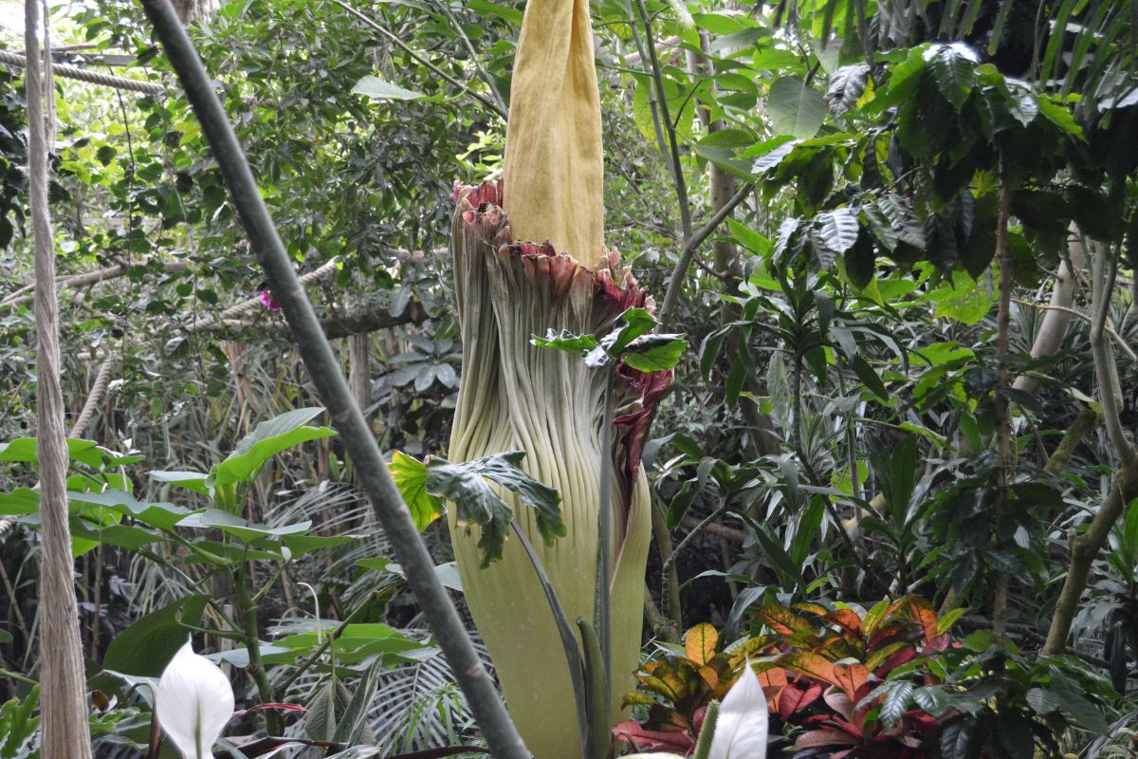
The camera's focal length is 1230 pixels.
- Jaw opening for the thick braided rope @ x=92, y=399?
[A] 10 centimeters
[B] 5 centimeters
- B
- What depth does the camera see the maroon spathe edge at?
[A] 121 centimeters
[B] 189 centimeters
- B
